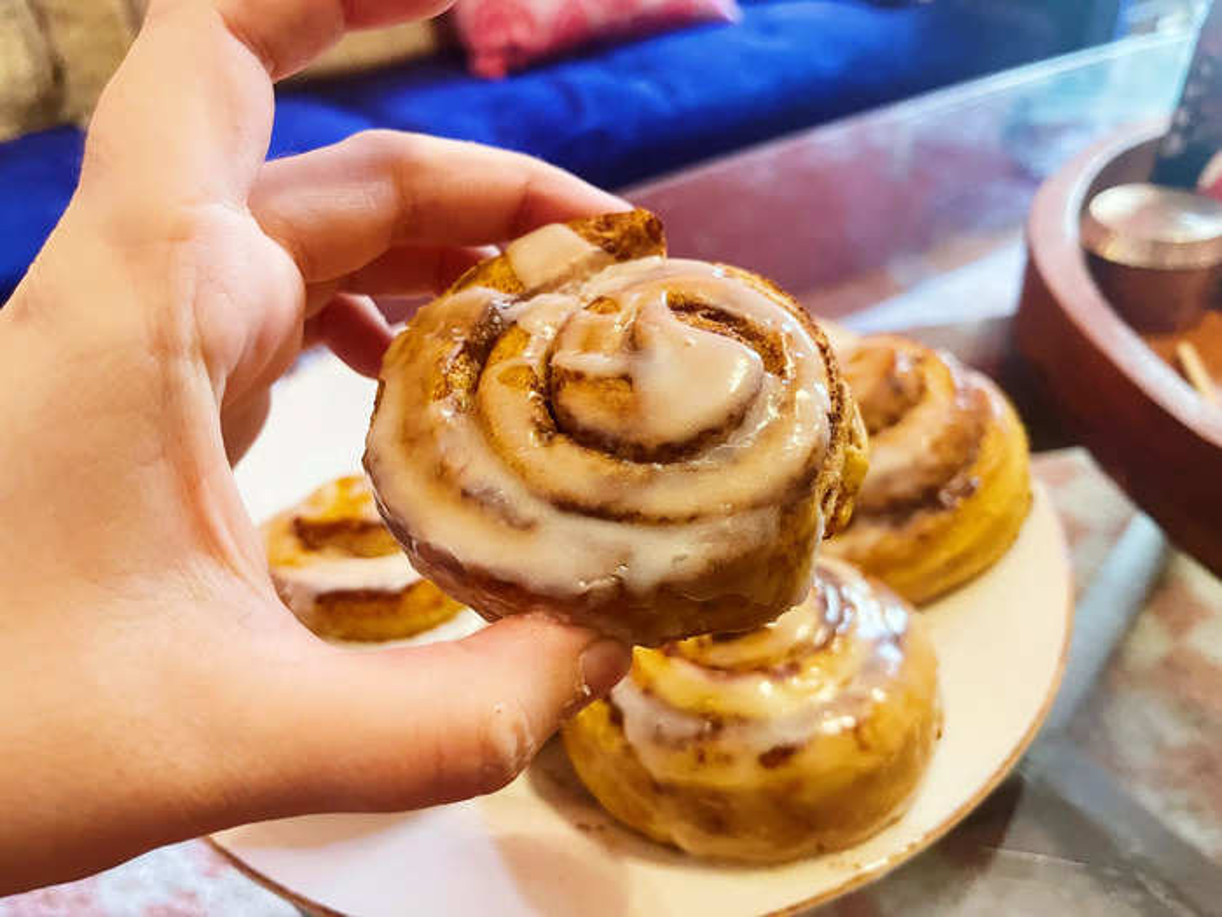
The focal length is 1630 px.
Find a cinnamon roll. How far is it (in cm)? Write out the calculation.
Location: (613, 435)
Edges: (376, 407), (861, 470)
Apparent size = sqrt((861 - 376)^2 + (470 - 407)^2) = 489 px
Physical size: about 8.0 cm
Depth = focal length * physical size / apparent size = 1630 * 8.0 / 489 = 26.7 cm
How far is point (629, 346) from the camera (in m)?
0.27
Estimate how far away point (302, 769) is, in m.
0.24
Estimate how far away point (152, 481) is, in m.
0.25
